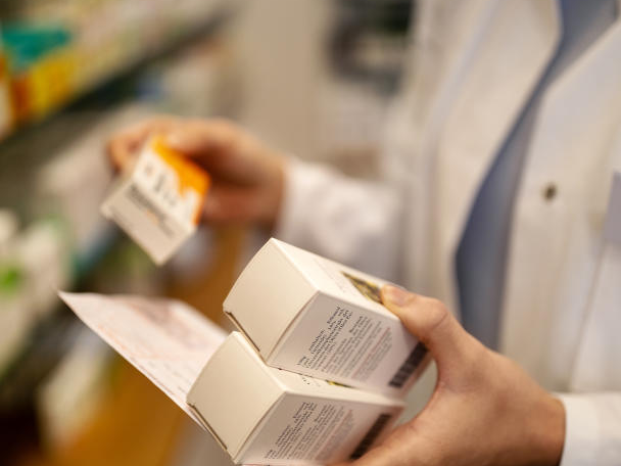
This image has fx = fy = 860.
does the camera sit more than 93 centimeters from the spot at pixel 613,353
No
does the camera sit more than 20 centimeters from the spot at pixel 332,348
Yes
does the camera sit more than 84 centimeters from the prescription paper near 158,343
No
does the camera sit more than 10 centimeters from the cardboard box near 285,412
Yes
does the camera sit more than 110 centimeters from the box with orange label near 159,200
No
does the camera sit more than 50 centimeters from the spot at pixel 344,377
No
